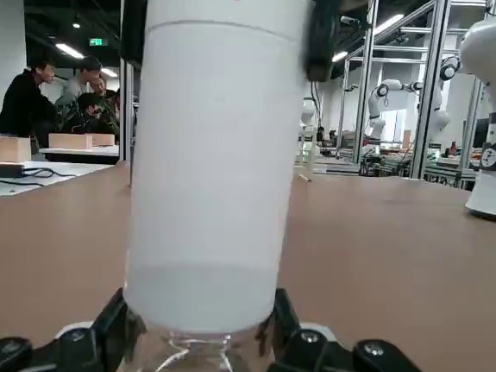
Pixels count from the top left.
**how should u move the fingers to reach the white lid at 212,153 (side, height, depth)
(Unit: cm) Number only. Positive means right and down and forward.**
[0.6, -6.9, -4.2]

